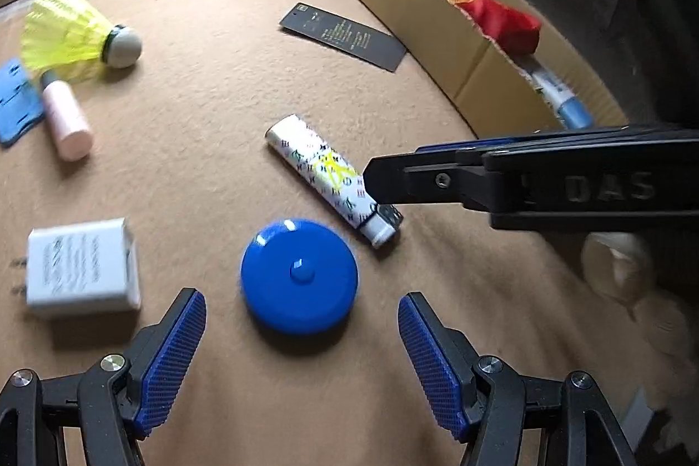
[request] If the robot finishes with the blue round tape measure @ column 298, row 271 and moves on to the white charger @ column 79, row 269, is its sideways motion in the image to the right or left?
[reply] Left.
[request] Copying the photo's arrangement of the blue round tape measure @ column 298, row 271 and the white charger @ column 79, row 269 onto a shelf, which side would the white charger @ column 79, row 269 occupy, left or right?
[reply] Left.
